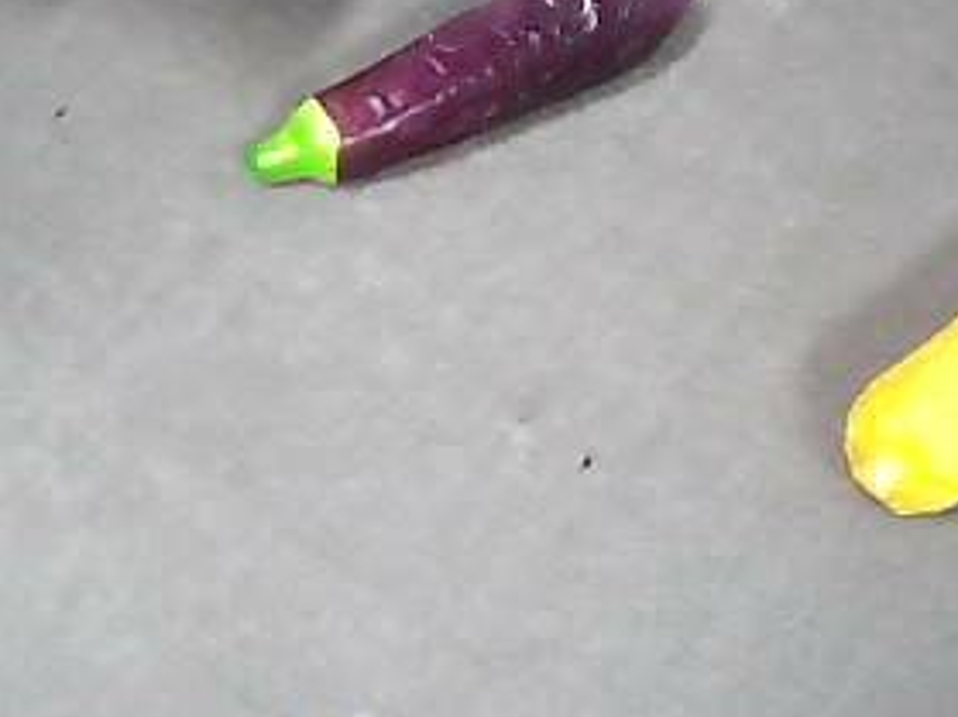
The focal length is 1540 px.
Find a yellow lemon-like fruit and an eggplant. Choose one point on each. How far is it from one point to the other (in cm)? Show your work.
Yellow lemon-like fruit: at (939, 423), depth: about 45.3 cm
Eggplant: at (588, 18), depth: about 51.5 cm
Difference across the image: about 16.5 cm
Depth difference = 51.5 - 45.3 = 6.2 cm
Total distance = sqrt(difference across the image^2 + depth difference^2) = sqrt(16.5^2 + 6.2^2) = 17.6 cm
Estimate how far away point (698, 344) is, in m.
0.504
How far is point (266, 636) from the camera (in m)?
0.451
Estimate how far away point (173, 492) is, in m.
0.468
